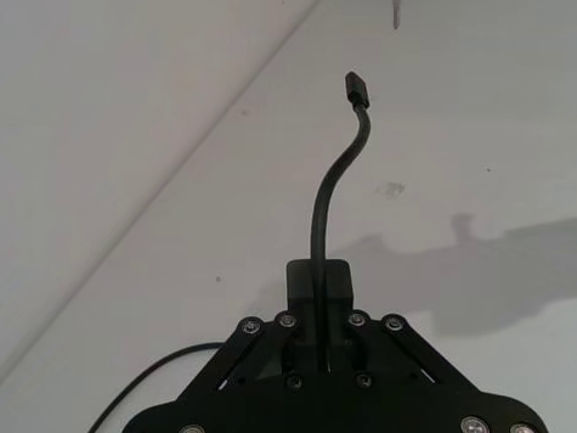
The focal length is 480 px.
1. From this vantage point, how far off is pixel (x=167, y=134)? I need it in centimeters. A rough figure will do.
Maybe 62 cm.
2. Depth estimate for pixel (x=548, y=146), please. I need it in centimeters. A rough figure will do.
I'd estimate 41 cm.
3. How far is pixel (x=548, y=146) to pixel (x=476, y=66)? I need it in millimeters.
~162 mm
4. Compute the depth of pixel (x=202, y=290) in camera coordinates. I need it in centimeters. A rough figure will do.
Depth: 43 cm.
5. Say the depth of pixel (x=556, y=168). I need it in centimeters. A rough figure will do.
I'd say 39 cm.
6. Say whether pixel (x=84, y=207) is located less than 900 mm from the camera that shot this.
yep
